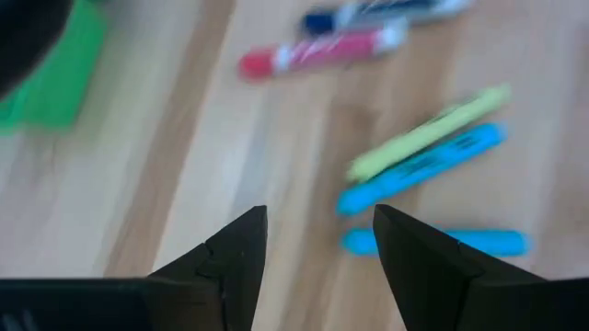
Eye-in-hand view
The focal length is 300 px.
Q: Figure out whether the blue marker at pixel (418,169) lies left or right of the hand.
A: Right.
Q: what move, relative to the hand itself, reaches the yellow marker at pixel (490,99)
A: Right: 125mm, up: 30mm, forward: 116mm.
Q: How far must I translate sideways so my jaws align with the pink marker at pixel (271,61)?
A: Left: 29mm.
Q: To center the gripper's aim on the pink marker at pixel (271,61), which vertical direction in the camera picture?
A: Up.
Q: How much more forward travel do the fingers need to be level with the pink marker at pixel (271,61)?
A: 133mm.
